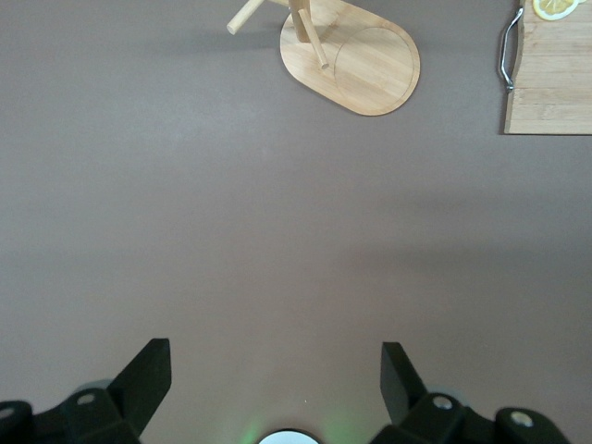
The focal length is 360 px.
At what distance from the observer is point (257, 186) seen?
594 millimetres

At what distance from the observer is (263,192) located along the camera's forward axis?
59.6cm

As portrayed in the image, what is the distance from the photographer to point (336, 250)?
1.997 feet

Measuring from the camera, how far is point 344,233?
60.2 centimetres

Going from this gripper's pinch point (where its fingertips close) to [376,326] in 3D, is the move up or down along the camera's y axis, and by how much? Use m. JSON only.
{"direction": "down", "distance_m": 0.115}

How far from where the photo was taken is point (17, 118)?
23.35 inches

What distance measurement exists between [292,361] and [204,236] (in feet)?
0.91

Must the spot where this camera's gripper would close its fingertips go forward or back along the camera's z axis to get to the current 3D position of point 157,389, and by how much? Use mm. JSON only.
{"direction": "back", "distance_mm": 26}

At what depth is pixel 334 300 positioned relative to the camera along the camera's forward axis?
627mm

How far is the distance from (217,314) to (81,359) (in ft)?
0.94

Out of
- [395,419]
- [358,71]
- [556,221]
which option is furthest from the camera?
[556,221]

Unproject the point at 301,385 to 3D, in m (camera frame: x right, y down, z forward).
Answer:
(0.004, 0.296, 0.664)

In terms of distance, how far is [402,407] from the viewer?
0.392 feet

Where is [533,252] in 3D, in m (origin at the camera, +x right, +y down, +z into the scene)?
(0.389, 0.043, 0.591)

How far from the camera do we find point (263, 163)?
1.923ft

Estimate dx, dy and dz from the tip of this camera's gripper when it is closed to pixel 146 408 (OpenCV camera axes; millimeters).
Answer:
(-45, 4, -35)

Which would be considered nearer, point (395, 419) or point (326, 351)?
point (395, 419)

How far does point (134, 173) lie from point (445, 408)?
1.997 feet

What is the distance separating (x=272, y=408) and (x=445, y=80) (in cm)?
64.5

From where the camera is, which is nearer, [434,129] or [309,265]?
[434,129]

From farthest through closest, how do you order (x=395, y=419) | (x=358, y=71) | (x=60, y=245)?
(x=60, y=245)
(x=358, y=71)
(x=395, y=419)

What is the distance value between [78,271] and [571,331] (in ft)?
2.87

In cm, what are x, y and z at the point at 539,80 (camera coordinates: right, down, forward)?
(35.6, -21.6, 52.5)

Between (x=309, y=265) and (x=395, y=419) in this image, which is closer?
(x=395, y=419)

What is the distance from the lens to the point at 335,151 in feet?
1.89

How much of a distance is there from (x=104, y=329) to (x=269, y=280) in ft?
1.07

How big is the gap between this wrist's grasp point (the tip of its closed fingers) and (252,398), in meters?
0.58
